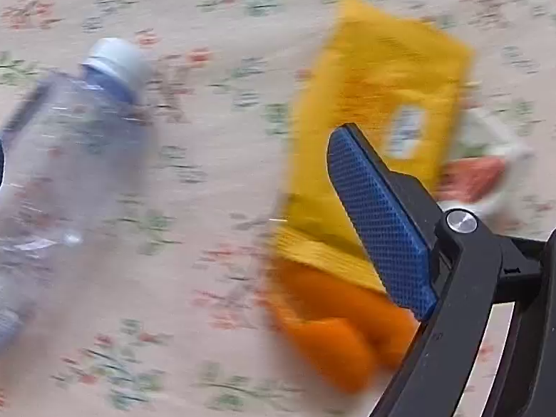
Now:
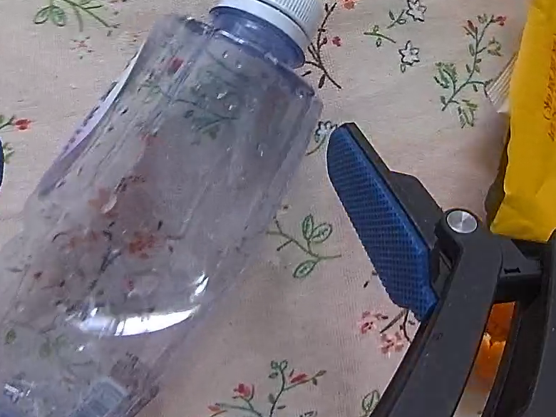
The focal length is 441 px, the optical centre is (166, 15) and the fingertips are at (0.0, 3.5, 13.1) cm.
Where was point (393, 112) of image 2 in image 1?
[225, 142]
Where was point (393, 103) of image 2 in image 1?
[227, 134]
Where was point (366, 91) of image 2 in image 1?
[206, 126]
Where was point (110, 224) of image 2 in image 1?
[25, 209]
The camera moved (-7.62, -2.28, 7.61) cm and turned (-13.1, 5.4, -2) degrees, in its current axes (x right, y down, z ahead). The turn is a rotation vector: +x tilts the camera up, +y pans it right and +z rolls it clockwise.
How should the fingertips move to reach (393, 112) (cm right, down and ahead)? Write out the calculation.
Same point in image 1: (225, 142)
Lens distortion: too large to triangulate
Depth ≈ 14.5 cm
Right of the camera ≈ 8.4 cm
Down from the camera ≈ 3.6 cm
Offset = (right, down, depth) - fingertips = (8.4, 3.6, 14.5) - (0.0, 3.5, 13.1) = (8.4, 0.1, 1.4) cm
Between the fingers? no
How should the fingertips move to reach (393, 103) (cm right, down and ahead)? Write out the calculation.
Same point in image 1: (227, 134)
Lens distortion: too large to triangulate
Depth ≈ 14.7 cm
Right of the camera ≈ 8.5 cm
Down from the camera ≈ 3.3 cm
Offset = (right, down, depth) - fingertips = (8.5, 3.3, 14.7) - (0.0, 3.5, 13.1) = (8.5, -0.2, 1.6) cm
Between the fingers? no
